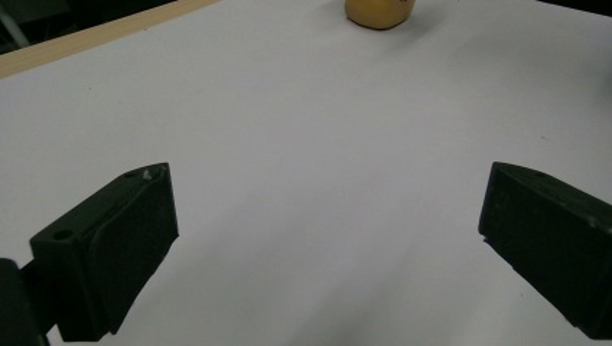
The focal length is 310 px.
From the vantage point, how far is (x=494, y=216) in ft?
0.291

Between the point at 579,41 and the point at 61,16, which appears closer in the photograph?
the point at 579,41

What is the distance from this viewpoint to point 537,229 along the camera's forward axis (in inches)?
2.98

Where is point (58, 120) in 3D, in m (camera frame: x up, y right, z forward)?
(0.041, -0.194, 0.243)

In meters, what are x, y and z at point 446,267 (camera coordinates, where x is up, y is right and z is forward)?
(-0.051, 0.076, 0.168)

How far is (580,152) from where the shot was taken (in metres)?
0.227

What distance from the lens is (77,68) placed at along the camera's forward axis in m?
0.292

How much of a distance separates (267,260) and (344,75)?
0.622 ft

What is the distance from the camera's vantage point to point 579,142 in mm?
233

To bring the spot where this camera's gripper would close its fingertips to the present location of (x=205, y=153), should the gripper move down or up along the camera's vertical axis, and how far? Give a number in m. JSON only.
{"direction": "up", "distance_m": 0.021}

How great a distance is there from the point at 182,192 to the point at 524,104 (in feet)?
0.921

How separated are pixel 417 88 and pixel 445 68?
49mm

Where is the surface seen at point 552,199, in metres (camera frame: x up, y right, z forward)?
(-0.006, 0.057, 0.072)

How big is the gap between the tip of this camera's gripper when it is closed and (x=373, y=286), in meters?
0.074

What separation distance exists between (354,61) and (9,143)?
11.31 inches

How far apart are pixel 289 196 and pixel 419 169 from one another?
91 mm

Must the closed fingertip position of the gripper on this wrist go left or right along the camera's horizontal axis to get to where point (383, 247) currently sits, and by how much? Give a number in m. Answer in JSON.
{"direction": "right", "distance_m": 0.034}

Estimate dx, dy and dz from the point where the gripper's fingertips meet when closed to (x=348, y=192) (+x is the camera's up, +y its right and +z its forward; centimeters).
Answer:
(-0.5, 1.7, 8.7)

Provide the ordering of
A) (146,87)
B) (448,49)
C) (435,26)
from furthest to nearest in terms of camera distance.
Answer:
(435,26)
(448,49)
(146,87)

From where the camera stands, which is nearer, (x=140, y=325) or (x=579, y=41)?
(x=140, y=325)

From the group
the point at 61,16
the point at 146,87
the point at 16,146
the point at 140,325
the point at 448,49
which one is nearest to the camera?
the point at 140,325

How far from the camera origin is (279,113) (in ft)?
0.824

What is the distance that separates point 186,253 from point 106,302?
11.2cm

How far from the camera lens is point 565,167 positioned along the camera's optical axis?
0.709ft

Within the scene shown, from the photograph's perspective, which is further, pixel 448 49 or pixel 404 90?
pixel 448 49

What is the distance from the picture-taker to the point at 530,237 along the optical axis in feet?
0.254

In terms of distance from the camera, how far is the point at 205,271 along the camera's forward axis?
165 mm
